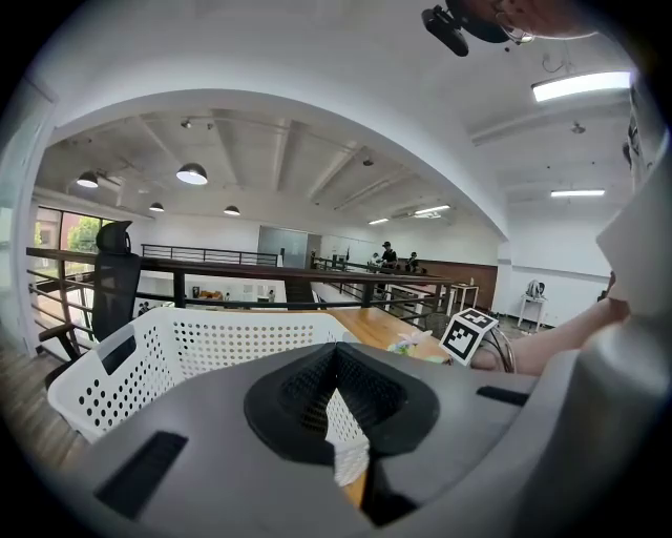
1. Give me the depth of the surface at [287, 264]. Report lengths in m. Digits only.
6.48
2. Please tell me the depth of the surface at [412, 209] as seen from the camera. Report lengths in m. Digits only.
5.05
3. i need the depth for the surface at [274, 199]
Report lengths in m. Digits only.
5.83
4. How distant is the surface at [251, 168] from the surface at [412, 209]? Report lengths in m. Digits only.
5.51
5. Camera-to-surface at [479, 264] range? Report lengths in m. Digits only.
3.74
